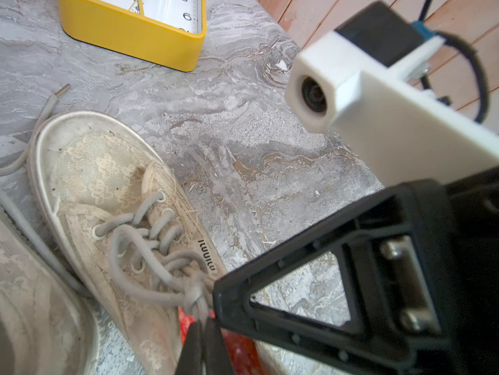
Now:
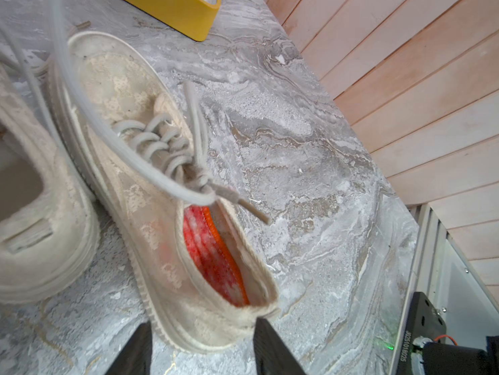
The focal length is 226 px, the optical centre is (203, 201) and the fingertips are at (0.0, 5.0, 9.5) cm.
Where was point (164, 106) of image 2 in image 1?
[154, 179]
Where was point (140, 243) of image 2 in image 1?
[143, 360]
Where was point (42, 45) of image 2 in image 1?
[22, 125]
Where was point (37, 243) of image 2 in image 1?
out of view
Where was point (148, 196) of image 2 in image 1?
[144, 303]
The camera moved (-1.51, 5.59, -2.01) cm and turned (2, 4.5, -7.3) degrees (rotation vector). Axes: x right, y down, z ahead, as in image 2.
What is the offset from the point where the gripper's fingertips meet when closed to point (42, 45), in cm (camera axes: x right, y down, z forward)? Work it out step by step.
In image 1: (22, 125)
Lens distortion: small, but non-square pixels can throw off triangulation
Depth by eye ≈ 19.7 cm
Right of the camera ≈ -14.1 cm
Down from the camera ≈ -12.8 cm
Offset = (right, down, depth) - fingertips = (-14.1, -12.8, 19.7) - (0.0, 5.0, 9.5) = (-14.1, -17.8, 10.2) cm
Between the fingers? no
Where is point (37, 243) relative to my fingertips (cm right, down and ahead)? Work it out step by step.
In image 1: out of view, so can't triangulate
Depth by eye ≈ 9.1 cm
Right of the camera = (x - centre x) · depth / focal length = (37 - 203) · 9.1 / 226 = -6.7 cm
Down from the camera = (y - centre y) · depth / focal length = (243 - 201) · 9.1 / 226 = 1.7 cm
Offset = (right, down, depth) - fingertips = (-6.7, 1.7, 9.1) - (0.0, 5.0, 9.5) = (-6.7, -3.3, -0.4) cm
Between the fingers? no
